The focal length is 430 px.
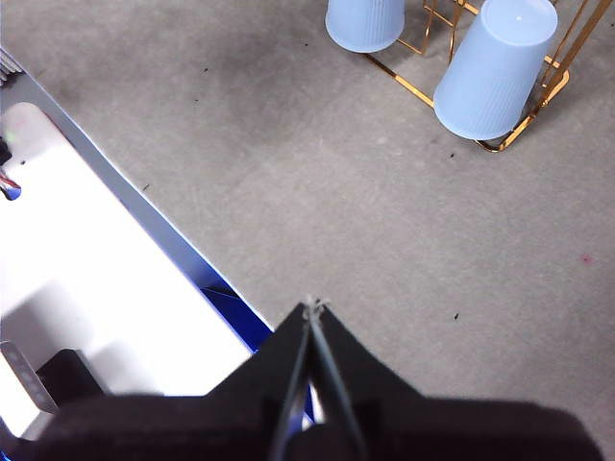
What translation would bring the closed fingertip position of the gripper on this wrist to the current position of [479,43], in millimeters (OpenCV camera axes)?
(125, -173, 212)

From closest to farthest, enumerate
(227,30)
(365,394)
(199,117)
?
1. (365,394)
2. (199,117)
3. (227,30)

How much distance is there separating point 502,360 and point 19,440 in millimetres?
398

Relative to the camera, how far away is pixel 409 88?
47.4cm

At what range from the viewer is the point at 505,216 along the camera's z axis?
1.393ft

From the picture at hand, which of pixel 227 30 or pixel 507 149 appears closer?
pixel 507 149

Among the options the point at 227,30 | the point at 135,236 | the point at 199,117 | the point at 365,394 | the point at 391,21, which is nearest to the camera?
the point at 365,394

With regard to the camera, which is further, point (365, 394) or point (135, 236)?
point (135, 236)

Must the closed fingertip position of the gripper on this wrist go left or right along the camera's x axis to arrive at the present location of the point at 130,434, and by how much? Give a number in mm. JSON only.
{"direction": "left", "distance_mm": 23}

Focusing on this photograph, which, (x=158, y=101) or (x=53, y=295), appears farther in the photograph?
(x=158, y=101)

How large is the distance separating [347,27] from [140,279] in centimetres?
32.5

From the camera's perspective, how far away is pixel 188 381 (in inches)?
15.83

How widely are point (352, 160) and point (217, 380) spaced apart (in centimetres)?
25.5

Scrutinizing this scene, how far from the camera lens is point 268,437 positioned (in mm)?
65

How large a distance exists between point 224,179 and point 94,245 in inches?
5.88

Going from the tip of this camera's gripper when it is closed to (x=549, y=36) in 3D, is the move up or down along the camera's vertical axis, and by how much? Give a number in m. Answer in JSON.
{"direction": "up", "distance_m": 0.170}

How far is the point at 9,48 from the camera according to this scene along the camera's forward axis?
0.55 meters

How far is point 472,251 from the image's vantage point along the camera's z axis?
0.42 m

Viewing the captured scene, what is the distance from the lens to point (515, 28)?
0.32 metres

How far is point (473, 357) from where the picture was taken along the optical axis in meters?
0.39

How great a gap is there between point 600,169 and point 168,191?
44.0 cm

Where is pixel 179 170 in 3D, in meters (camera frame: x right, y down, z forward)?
(-0.148, -0.064, 0.473)

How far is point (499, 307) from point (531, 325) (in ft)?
0.10

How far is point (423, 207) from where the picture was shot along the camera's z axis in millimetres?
435

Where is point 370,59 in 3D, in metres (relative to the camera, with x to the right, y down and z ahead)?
(0.062, -0.192, 0.490)

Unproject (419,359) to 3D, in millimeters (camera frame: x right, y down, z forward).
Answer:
(95, 119, 394)

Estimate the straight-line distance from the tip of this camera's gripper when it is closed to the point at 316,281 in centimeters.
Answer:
30.1
